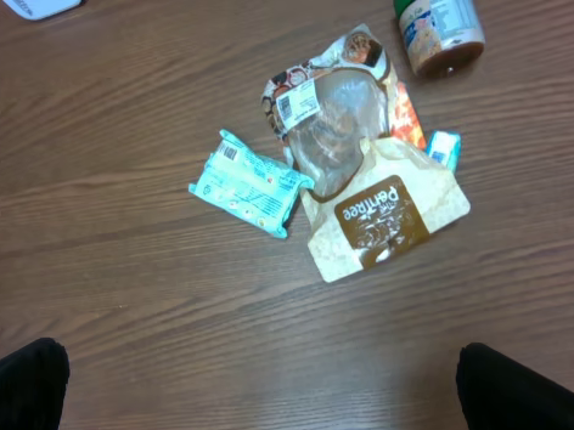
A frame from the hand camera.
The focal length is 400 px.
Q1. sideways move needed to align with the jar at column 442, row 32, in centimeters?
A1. right 15.1

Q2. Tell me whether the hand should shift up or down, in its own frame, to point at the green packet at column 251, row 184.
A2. down

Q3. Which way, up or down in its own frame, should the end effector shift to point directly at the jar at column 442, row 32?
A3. up

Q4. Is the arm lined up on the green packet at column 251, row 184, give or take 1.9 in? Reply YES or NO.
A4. NO.

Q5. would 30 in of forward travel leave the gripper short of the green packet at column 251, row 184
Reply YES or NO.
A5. NO.

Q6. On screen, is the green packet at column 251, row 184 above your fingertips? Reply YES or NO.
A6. YES.

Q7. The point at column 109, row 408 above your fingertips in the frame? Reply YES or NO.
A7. NO.

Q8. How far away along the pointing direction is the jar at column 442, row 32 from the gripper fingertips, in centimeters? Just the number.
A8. 31.6

